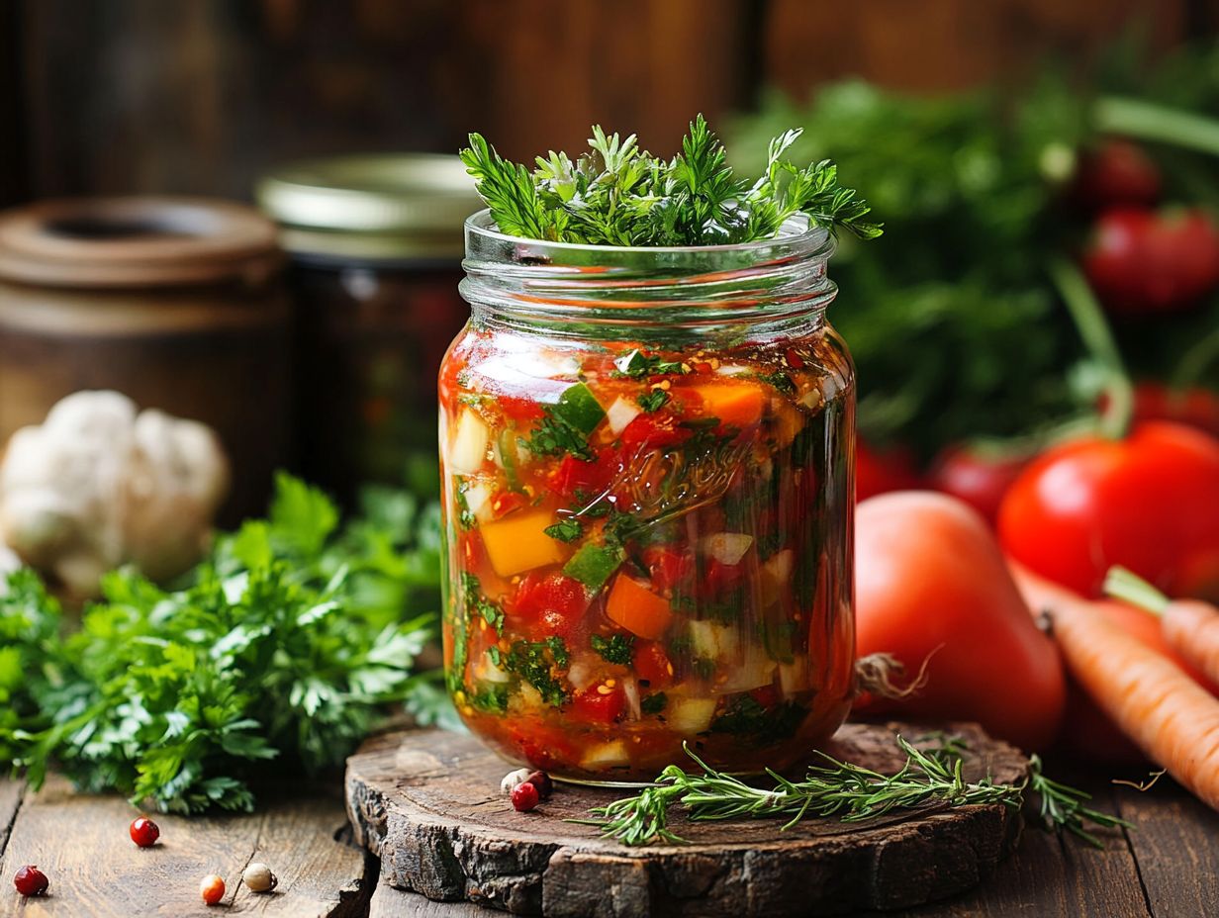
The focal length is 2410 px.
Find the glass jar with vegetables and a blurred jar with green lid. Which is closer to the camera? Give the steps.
Glass jar with vegetables: at (650, 466), depth: about 52.7 cm
Blurred jar with green lid: at (369, 305), depth: about 78.4 cm
Depths: 52.7 < 78.4
Closer: glass jar with vegetables
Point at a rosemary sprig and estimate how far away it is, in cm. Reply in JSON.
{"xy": [840, 795], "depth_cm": 54.4}
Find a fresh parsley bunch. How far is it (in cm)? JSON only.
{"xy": [662, 195], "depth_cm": 54.0}
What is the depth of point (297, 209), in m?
0.798
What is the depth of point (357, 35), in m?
0.908
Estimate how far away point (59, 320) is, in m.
0.739
